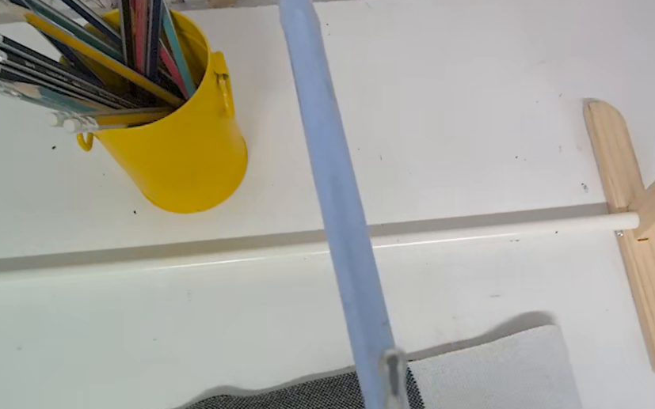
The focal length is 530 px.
Operator: Quick one: depth of point (395, 11), in cm? No need to be exact. Digits only.
Robot: 53
Operator: What distance is there between point (523, 399) and point (215, 225), in cm? No need to be exact. Digits only.
Robot: 27
Operator: Please compare point (144, 392) and point (425, 106) and say which is nearer to the camera.
Robot: point (144, 392)
Operator: Find the distance between point (215, 225) and the camera. Answer in cm. No need to be exact. Digits only.
Robot: 45
Operator: Figure out whether point (577, 376) or point (508, 81) is nearer the camera.
Robot: point (577, 376)
Operator: What's the range from the camera to point (523, 399), in cm? No need to be exact. Digits only.
Robot: 35
